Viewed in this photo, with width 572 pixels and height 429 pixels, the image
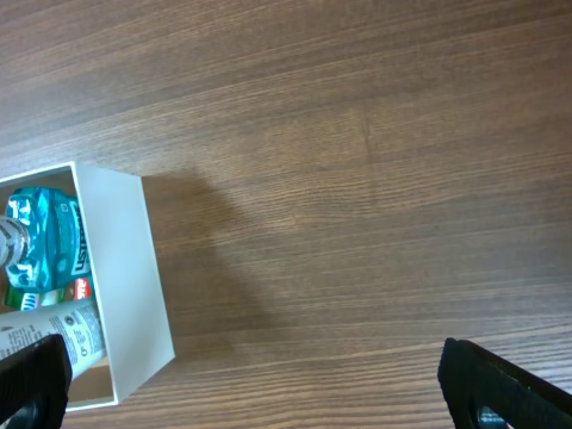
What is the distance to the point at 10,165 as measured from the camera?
1.335ft

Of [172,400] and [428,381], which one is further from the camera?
[172,400]

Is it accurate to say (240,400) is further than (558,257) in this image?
Yes

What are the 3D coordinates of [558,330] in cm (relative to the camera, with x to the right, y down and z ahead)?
(22.7, 9.7, 33.4)

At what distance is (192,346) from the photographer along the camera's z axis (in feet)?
1.229

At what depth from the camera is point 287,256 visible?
0.365 meters

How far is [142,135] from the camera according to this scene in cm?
38.7

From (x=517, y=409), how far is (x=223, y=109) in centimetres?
35.1

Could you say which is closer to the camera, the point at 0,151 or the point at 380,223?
the point at 380,223

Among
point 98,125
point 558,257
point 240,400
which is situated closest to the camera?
point 558,257

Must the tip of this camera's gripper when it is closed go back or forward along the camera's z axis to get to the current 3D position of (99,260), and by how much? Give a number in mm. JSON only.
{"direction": "forward", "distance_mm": 192}

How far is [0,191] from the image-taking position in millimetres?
314

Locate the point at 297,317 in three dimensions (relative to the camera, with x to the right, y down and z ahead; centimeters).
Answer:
(1.0, 9.6, 36.2)

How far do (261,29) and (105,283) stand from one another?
27.4cm

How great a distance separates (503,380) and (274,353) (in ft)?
1.018

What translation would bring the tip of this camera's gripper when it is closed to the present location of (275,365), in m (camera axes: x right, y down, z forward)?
(-0.005, 0.107, 0.269)

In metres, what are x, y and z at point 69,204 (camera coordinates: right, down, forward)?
(-0.162, -0.008, 0.280)

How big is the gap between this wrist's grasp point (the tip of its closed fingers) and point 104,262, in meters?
0.239

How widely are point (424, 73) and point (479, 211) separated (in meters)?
0.132

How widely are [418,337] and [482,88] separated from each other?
8.92 inches

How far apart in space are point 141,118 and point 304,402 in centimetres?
32.0

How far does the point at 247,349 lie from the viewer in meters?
0.368

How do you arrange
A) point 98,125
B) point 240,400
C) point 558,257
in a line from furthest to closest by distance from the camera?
point 98,125 > point 240,400 > point 558,257

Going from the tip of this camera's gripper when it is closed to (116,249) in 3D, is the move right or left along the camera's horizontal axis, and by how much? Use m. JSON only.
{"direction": "left", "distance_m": 0.135}

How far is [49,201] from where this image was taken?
0.860 feet

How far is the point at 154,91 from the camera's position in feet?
1.270

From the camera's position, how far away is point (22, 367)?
73mm
